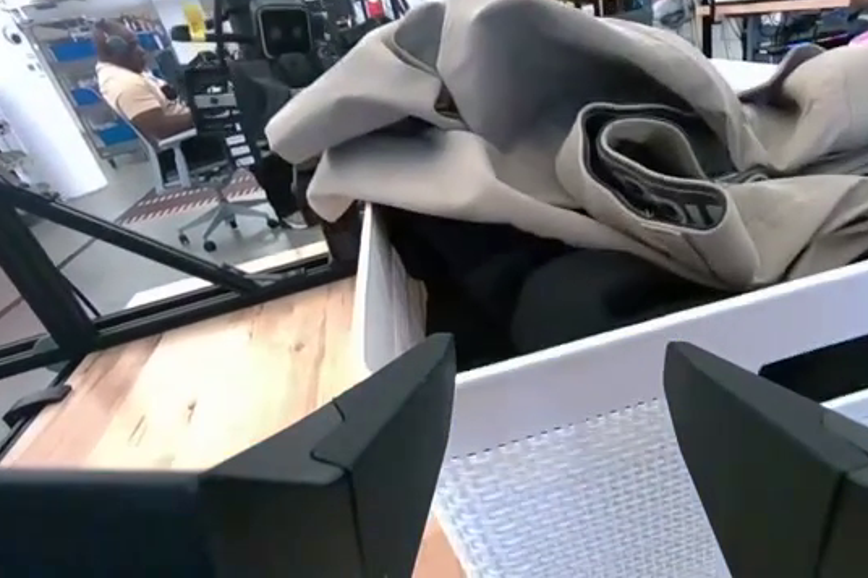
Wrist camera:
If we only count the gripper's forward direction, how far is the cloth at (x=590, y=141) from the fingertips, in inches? 5.4 in
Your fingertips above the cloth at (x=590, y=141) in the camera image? no
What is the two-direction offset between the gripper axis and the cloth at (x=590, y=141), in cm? 2.4 cm to the right, then 3.5 cm up
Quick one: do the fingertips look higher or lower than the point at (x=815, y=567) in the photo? higher
